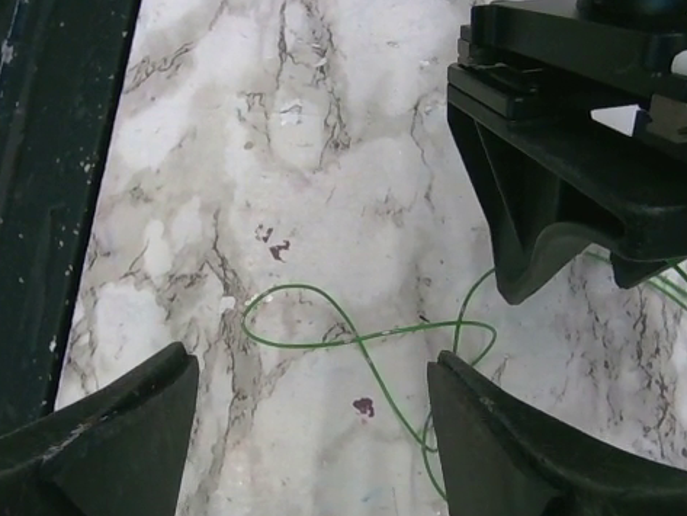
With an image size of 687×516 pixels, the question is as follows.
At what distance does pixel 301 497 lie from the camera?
234mm

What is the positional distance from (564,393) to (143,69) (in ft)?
0.826

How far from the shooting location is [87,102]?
29.0 centimetres

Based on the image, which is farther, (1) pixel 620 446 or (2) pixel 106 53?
(2) pixel 106 53

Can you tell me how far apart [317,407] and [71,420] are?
0.155m

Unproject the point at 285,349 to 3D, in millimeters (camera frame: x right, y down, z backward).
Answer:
(-26, 41, -250)

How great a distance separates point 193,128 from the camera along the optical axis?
11.02 inches

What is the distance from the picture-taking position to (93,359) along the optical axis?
0.256 metres

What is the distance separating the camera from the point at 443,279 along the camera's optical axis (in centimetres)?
25.1

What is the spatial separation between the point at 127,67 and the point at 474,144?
198mm

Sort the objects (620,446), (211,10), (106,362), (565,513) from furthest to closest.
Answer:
(211,10)
(106,362)
(620,446)
(565,513)

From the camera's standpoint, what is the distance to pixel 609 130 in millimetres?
127

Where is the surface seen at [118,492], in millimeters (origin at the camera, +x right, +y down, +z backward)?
(-39, 40, -95)

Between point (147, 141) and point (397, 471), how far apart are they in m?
0.194

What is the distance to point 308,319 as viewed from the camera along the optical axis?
252mm

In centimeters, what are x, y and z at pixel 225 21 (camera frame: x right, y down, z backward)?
(-6.0, -11.9, -29.3)

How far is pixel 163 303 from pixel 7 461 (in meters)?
0.185

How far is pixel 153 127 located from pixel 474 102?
0.181 meters

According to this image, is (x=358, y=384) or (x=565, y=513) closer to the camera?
(x=565, y=513)

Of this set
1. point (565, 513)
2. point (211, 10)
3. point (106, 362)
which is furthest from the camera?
point (211, 10)

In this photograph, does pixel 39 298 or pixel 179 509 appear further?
pixel 39 298

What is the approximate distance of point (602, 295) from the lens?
9.60 inches

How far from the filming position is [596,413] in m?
0.232
